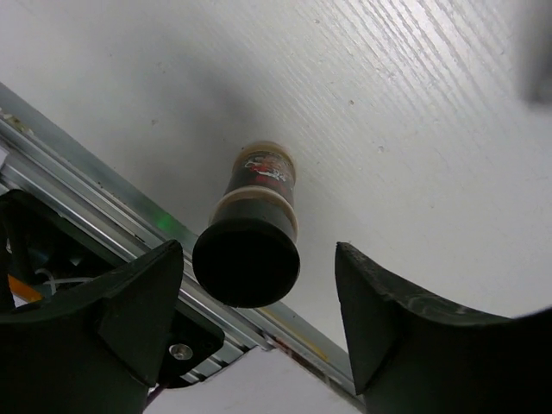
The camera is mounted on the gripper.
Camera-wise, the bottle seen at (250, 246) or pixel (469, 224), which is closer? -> The bottle seen at (250, 246).
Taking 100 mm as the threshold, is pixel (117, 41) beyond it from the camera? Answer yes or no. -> Yes.
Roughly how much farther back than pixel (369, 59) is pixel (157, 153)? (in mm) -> 33 mm.
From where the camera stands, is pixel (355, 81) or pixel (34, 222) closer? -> Pixel (355, 81).
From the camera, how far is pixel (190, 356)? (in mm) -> 295 mm.
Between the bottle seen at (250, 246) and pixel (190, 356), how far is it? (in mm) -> 217 mm.
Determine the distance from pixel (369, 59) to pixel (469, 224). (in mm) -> 131 mm.
